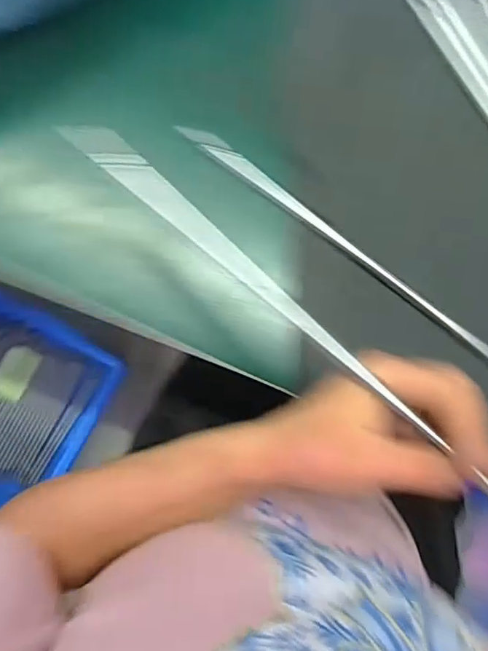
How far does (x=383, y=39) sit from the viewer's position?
16.33 inches

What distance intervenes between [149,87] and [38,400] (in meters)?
0.734

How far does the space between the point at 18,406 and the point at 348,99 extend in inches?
32.30

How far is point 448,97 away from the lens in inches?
16.11

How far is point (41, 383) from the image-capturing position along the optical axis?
1.016 m

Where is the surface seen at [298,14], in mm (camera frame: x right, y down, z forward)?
(40, -230, 422)

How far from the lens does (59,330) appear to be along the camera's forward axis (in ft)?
3.266

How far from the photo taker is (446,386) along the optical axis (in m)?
0.265

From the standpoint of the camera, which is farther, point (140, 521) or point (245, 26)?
point (245, 26)

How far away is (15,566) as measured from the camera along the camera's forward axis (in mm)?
256

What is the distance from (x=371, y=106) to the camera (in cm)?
43.0

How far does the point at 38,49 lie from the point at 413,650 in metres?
0.433

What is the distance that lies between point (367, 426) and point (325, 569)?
83mm

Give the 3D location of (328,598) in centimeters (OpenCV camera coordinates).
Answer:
(4.1, 13.3, 26.6)

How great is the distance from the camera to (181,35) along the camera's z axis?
42.1 centimetres

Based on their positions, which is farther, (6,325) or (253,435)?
(6,325)

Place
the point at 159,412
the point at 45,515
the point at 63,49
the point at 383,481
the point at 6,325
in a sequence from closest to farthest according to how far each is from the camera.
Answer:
1. the point at 383,481
2. the point at 45,515
3. the point at 63,49
4. the point at 159,412
5. the point at 6,325

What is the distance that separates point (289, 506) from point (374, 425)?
14.3 cm

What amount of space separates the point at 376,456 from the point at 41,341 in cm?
86.3

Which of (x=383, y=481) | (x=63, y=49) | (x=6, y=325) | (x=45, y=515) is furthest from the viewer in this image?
(x=6, y=325)

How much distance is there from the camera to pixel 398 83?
16.53 inches

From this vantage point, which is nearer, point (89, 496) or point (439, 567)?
point (89, 496)

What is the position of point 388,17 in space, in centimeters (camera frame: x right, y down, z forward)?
(10.5, -22.2, 41.0)
